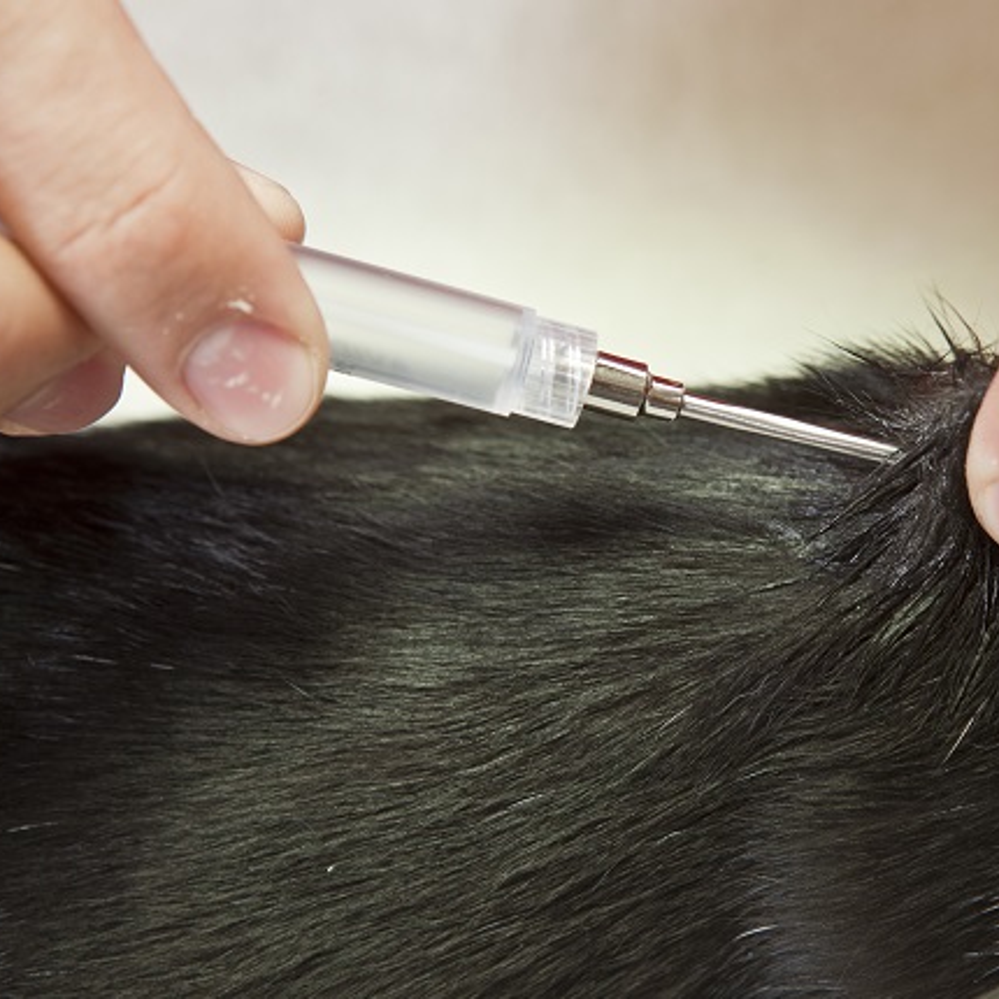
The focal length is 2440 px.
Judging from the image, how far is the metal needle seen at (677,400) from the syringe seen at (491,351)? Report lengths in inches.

0.7

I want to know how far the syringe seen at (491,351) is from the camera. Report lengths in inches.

8.9

